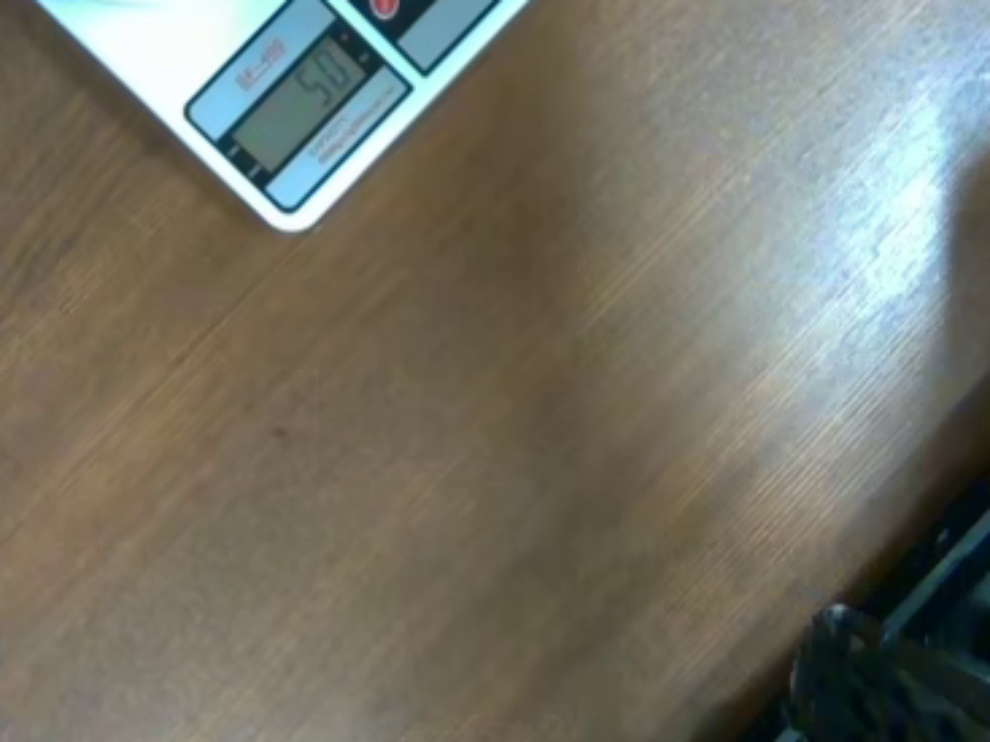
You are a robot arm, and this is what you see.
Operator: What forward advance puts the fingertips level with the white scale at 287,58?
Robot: Looks like 26.6 cm.
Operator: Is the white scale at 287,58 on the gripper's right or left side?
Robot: The white scale at 287,58? left.
